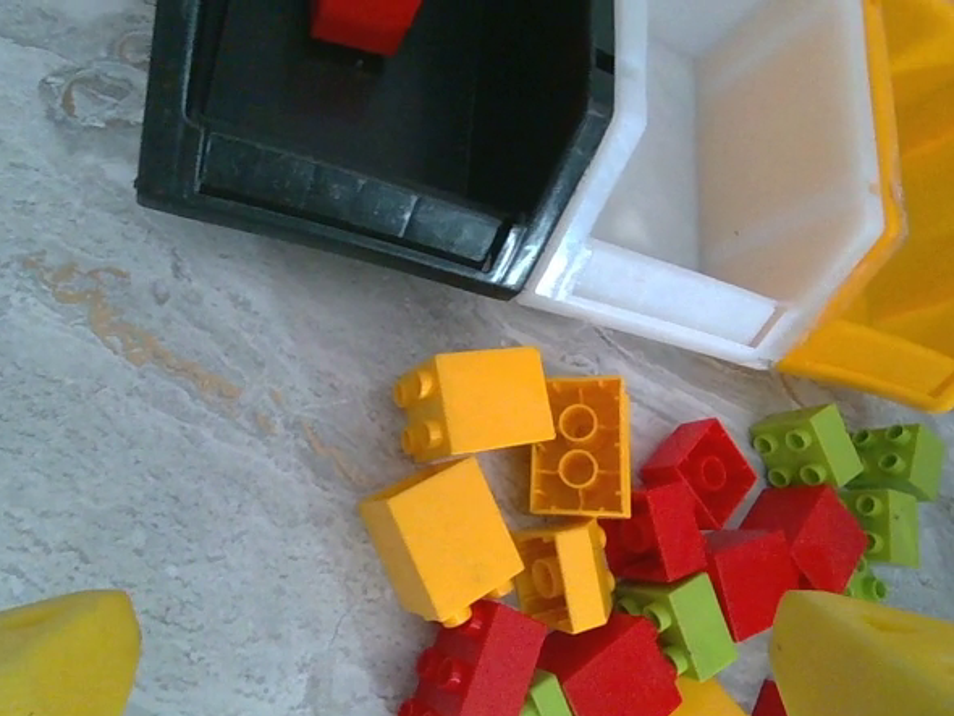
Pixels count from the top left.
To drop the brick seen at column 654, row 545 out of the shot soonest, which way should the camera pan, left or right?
Left.

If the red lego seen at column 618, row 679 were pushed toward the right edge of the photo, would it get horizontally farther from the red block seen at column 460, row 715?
Yes.

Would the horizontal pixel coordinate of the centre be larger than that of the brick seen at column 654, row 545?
No.

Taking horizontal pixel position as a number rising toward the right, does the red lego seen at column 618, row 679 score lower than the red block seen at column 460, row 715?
No.

